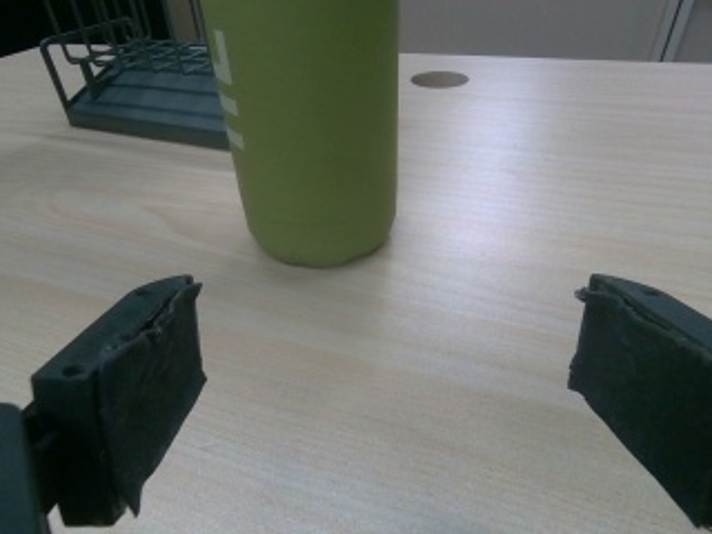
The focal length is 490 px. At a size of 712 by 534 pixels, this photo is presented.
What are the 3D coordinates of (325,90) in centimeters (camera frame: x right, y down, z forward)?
(-1.0, -6.0, 16.4)

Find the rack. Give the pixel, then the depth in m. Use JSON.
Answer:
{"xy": [139, 85], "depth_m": 0.354}

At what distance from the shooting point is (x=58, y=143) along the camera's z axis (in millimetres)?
345

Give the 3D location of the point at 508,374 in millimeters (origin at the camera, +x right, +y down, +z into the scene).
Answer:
(50, 36, 162)

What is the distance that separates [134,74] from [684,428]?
15.85 inches

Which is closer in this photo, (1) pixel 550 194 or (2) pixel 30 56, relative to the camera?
(1) pixel 550 194

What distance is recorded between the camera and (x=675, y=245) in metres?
0.218

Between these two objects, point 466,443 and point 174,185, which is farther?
point 174,185

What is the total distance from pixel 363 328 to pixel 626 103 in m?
0.306

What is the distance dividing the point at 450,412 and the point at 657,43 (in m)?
1.578

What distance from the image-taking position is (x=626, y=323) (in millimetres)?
82

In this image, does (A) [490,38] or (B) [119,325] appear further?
(A) [490,38]

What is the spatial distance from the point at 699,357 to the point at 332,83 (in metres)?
0.133

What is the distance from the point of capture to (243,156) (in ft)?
0.618

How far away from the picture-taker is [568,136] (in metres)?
0.318

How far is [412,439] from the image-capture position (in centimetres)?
14.3

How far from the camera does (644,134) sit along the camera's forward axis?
1.037 feet

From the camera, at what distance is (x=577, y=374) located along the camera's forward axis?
9.7 centimetres
